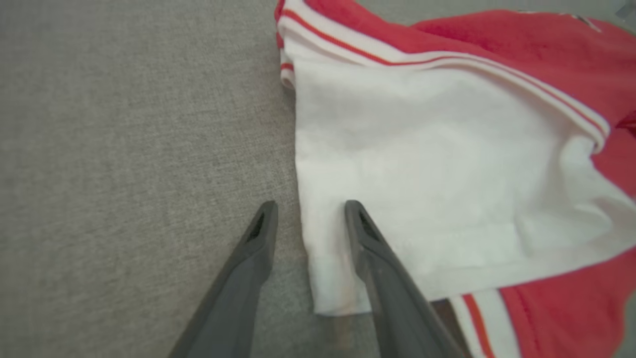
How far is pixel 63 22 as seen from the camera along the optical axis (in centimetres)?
10.7

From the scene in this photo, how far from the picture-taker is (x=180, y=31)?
0.396 feet

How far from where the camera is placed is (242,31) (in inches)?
5.10

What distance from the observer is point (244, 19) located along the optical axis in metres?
0.132

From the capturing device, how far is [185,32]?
121mm
